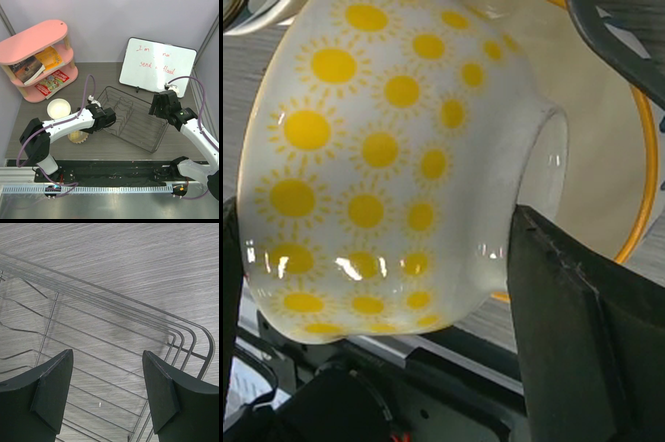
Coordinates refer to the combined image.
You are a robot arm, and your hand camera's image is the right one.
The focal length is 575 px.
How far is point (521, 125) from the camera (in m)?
0.139
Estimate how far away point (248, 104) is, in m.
0.368
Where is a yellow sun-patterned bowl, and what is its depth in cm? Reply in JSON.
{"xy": [381, 133], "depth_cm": 12.3}
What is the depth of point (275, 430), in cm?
30.0
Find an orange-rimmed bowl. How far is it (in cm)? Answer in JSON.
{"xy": [599, 160], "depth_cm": 17.6}
